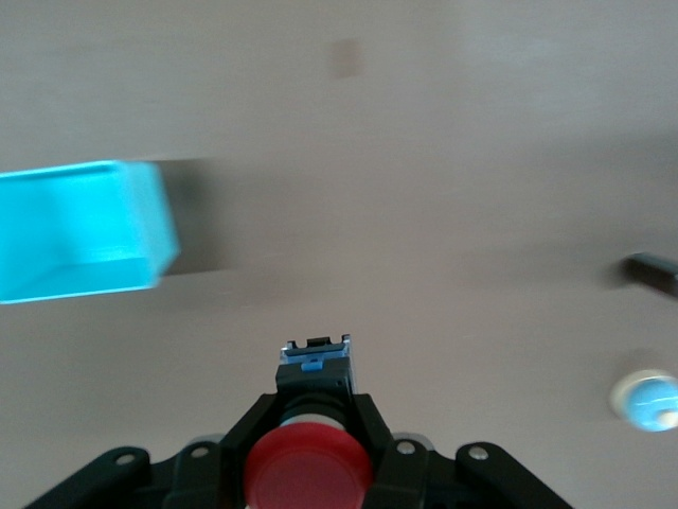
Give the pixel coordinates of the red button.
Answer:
(308, 468)

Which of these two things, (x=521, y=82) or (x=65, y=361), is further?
(x=65, y=361)

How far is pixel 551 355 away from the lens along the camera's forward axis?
0.443 m

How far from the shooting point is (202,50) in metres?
0.350

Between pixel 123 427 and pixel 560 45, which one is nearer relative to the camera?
pixel 560 45

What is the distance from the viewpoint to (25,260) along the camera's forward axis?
387 millimetres

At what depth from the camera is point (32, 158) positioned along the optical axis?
380 mm

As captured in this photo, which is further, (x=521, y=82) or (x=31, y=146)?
(x=31, y=146)

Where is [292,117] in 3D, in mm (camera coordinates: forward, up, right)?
(366, 127, -44)

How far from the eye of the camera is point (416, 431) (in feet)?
1.567

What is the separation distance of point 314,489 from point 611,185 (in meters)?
0.398

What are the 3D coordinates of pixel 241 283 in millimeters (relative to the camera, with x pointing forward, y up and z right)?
(420, -25, -104)

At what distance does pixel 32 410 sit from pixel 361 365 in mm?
388

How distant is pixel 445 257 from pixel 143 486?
0.343 metres

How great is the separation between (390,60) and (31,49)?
0.308 metres

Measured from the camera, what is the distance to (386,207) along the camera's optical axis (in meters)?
0.392

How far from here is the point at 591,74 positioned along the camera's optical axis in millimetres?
352

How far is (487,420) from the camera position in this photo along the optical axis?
1.546 ft
